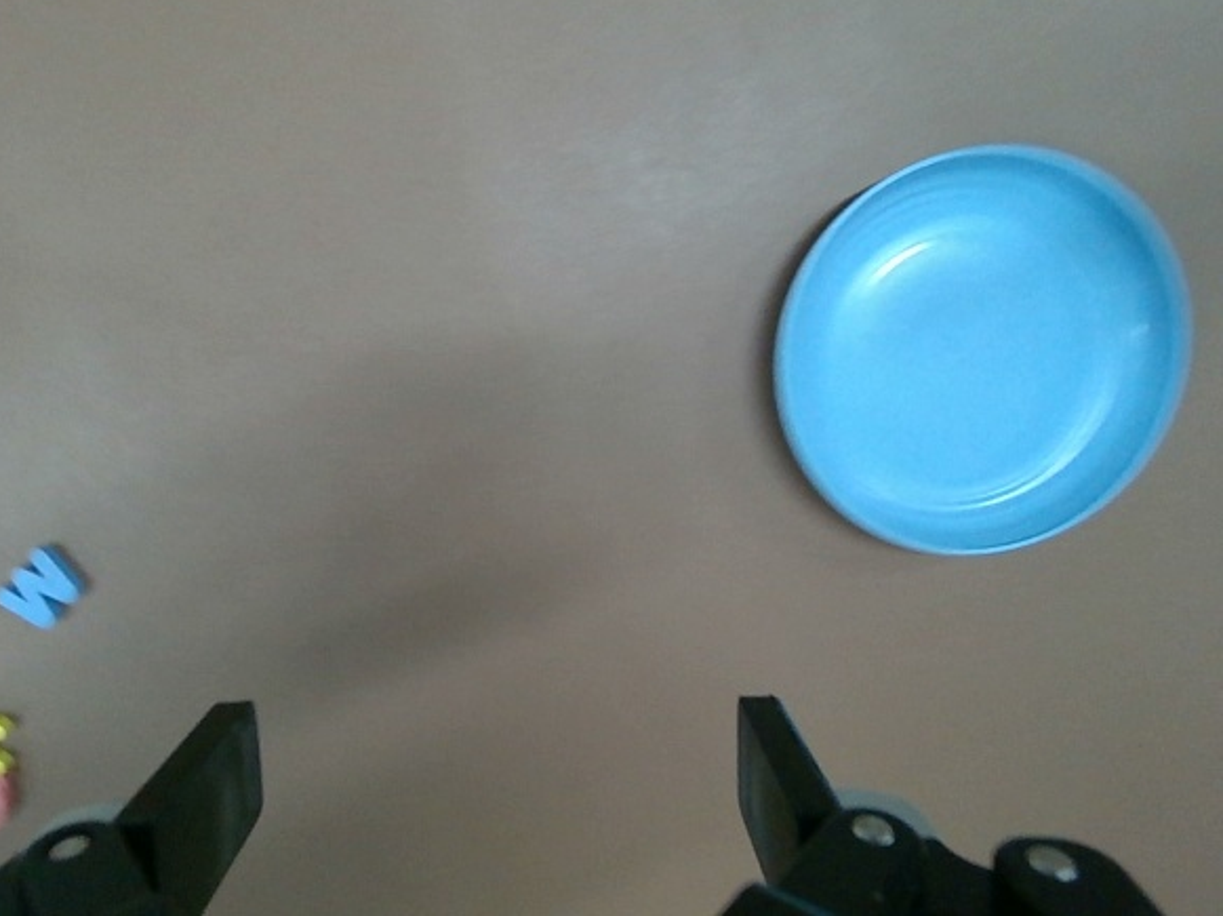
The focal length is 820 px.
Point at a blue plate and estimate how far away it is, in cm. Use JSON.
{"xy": [981, 356], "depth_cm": 41.0}
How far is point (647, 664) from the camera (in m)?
0.438
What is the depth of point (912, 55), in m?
0.395
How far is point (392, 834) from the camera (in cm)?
45.1
